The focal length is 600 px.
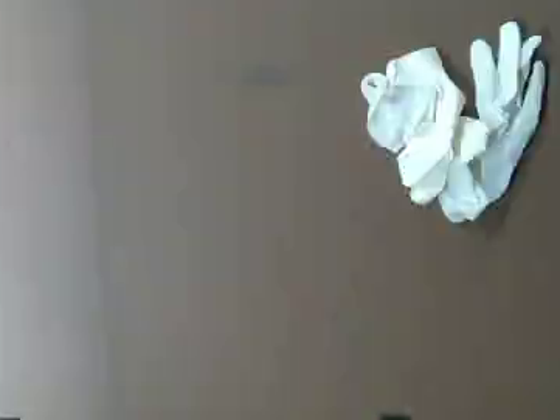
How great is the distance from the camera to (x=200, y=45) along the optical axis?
1.894ft

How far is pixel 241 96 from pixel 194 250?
15.8cm

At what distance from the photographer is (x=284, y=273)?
1.975 ft

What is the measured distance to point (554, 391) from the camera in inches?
24.58

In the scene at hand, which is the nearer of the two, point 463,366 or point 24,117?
point 24,117

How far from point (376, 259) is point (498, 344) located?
0.152 metres

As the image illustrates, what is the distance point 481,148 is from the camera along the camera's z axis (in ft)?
1.846

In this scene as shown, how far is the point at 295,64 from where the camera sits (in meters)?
0.584

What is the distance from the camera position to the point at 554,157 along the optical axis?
0.604m

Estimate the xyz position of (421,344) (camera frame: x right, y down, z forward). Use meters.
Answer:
(0.141, 0.136, 0.615)

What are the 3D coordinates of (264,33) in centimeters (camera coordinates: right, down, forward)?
(-1.6, -17.1, 57.9)

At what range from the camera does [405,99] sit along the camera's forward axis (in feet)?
1.915

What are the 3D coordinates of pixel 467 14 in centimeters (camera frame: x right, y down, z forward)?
(17.9, -18.8, 58.7)

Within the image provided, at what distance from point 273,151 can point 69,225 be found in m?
0.217

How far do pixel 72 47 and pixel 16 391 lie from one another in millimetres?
355

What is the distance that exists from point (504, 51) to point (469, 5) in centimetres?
5.6

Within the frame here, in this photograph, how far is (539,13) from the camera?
0.590 metres

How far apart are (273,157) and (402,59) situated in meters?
0.154

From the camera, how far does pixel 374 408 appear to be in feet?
2.029
